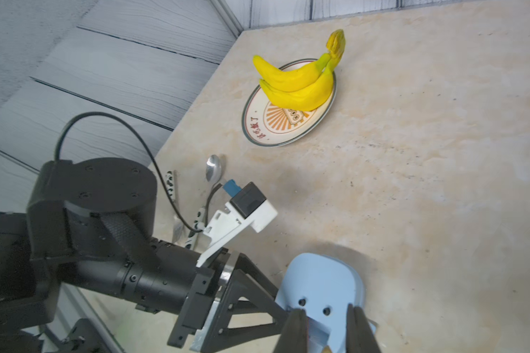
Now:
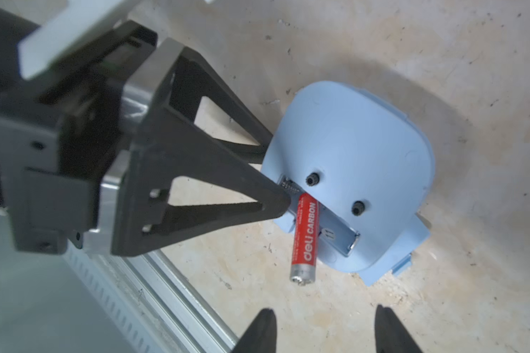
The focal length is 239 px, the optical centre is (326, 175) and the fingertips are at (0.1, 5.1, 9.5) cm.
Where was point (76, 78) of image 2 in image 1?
[211, 264]
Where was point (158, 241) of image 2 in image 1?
[223, 342]
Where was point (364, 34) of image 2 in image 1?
[321, 231]
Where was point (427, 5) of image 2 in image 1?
[344, 216]
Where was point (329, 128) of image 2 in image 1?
[307, 273]
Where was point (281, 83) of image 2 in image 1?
[282, 262]
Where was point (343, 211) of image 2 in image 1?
[319, 316]
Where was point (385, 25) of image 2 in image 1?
[329, 226]
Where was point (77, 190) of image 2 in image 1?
[206, 302]
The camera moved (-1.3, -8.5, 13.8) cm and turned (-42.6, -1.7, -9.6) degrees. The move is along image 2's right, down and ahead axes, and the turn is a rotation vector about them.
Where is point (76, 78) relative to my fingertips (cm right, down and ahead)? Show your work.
In image 1: (211, 264)
Lens distortion: small
Corrected for the turn = (211, 264) rotated by (42.6, 1.7, 9.6) degrees = (218, 57)
Parallax in x = 218 − 76 = 142 px
Pixels from centre = 218 − 326 = -108 px
Depth = (focal length × move right − pixels from centre × move ahead) ÷ parallax = (239 × (-1.3) − (-108) × 13.8) ÷ 142 = (-310.7 − (-1490.4)) ÷ 142 = 1179.7 ÷ 142 = 8.3 cm
Right of the camera ≈ -8.7 cm
Down from the camera ≈ -3.2 cm
Offset = (right, down, depth) − fingertips = (-8.7, -3.2, 8.3) − (0.1, 5.1, 9.5) = (-8.8, -8.3, -1.2) cm
Is that point where the fingertips would close? no
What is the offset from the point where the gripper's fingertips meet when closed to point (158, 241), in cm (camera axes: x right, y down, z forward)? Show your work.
In image 1: (223, 342)
Lens distortion: small, but non-square pixels can throw off triangulation
Depth ≈ 10.8 cm
Right of the camera ≈ -7.6 cm
Down from the camera ≈ 2.8 cm
Offset = (right, down, depth) − fingertips = (-7.6, 2.8, 10.8) − (0.1, 5.1, 9.5) = (-7.7, -2.3, 1.3) cm
Is that point where the fingertips would close? no
